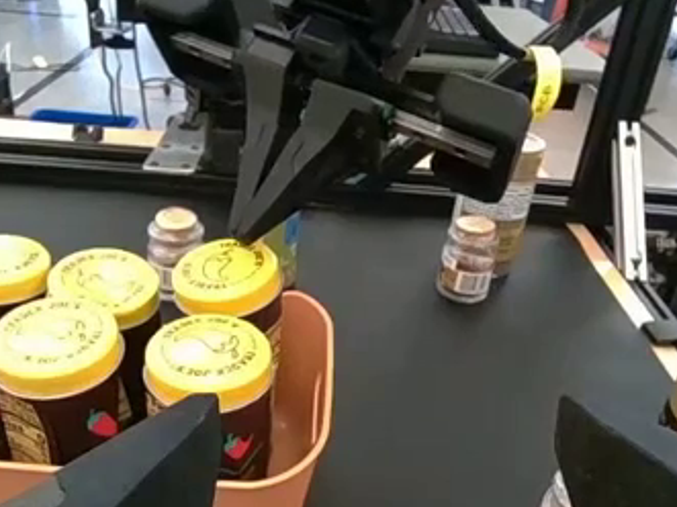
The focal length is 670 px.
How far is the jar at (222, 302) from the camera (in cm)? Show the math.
Physical size ≈ 4.6 cm
Edge pixels: (176, 302), (281, 302)
Size in the image = 281 - 176 = 105 px
Distance from the camera = focal length * physical size / size in the image = 670 * 4.6 / 105 = 29.4 cm
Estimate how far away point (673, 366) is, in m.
0.468
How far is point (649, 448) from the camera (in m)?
0.081
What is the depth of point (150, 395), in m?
0.256
